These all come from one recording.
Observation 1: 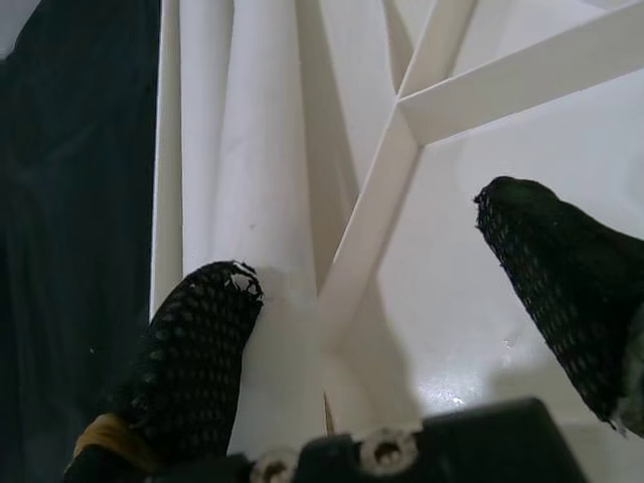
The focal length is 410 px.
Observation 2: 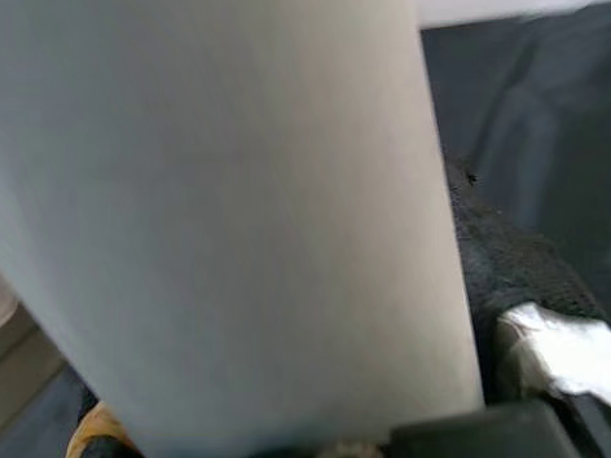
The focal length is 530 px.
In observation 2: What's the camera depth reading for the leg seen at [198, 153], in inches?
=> 1.9 inches
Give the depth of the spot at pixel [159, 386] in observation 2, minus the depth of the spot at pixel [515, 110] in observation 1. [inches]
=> -3.2 inches
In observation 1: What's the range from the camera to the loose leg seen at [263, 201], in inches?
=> 5.2 inches
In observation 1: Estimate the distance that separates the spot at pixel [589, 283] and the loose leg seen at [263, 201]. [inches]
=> 3.7 inches
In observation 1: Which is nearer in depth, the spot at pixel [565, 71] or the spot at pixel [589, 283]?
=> The spot at pixel [589, 283]
